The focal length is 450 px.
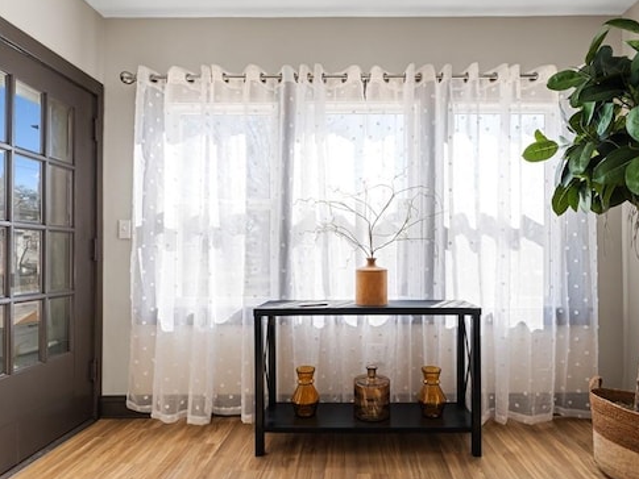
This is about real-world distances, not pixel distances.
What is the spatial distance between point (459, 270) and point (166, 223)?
1.66 m

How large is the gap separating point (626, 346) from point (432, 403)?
1.29 m

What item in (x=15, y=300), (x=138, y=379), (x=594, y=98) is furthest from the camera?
(x=138, y=379)

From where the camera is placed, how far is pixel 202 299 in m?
2.57

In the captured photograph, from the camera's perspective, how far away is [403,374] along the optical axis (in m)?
2.50

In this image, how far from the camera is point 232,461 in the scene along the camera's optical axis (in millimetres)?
2153

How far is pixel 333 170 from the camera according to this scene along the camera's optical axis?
255 cm

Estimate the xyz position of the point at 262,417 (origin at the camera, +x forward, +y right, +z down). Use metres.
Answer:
(2.18, -0.27, 0.86)

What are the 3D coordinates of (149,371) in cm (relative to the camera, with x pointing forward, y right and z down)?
(267, -97, 76)

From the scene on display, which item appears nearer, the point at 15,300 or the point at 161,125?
the point at 15,300

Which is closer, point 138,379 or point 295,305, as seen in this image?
point 295,305

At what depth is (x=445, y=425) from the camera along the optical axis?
2.13m

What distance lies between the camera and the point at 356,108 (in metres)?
2.54

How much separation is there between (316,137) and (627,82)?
1489 mm

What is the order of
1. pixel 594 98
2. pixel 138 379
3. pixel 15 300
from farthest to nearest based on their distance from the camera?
pixel 138 379
pixel 15 300
pixel 594 98

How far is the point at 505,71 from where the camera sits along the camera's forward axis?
2.47 meters

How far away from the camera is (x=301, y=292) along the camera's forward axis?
253 cm

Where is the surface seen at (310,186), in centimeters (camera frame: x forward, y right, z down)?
(255, -5, -30)

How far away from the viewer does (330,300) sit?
246 centimetres

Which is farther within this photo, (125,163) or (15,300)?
(125,163)

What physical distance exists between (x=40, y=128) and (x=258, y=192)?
110cm

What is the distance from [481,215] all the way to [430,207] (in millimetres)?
289

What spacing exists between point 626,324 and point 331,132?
2067 millimetres
